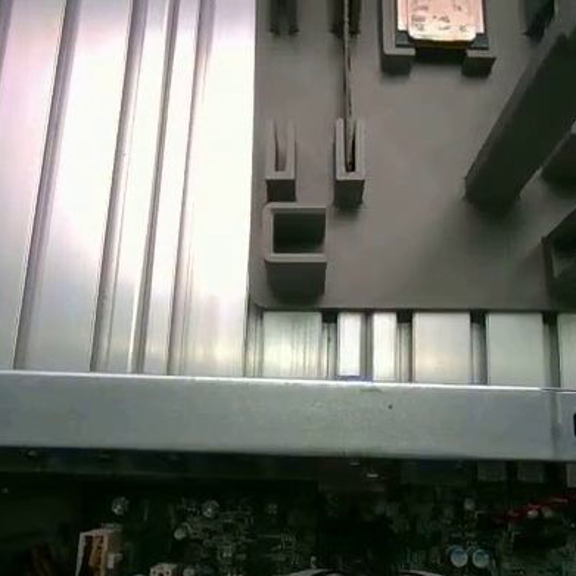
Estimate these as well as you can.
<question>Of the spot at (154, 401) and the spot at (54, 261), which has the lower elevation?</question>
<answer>The spot at (54, 261).</answer>
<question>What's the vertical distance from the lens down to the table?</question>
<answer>301 mm.</answer>
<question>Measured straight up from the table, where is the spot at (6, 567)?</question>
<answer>85 mm.</answer>
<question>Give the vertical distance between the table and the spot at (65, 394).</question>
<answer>173 mm.</answer>
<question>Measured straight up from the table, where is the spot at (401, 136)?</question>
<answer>0 mm.</answer>
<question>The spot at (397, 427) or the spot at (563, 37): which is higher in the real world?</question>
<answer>The spot at (397, 427).</answer>
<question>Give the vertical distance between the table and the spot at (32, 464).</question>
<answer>132 mm.</answer>
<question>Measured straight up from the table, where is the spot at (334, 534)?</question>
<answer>20 mm.</answer>
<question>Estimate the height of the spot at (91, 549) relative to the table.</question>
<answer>47 mm.</answer>
